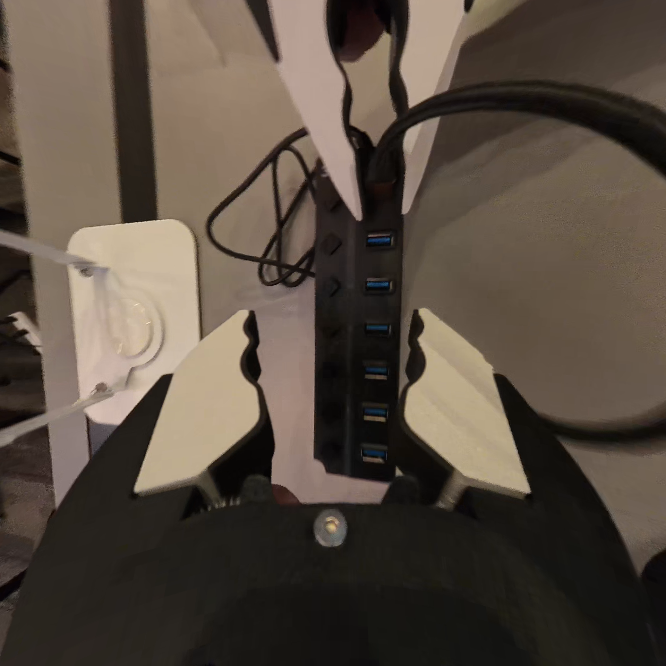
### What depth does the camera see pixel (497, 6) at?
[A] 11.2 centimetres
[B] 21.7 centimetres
B

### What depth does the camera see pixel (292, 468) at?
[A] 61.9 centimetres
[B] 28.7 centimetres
B

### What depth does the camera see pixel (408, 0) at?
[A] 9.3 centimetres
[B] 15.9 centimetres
A

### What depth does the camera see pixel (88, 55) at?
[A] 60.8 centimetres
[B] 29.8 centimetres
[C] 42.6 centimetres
B

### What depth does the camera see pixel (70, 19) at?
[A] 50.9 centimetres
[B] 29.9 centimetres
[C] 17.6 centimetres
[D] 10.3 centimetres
B

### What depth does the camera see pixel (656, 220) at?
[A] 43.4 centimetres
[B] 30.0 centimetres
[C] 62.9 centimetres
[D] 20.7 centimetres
D

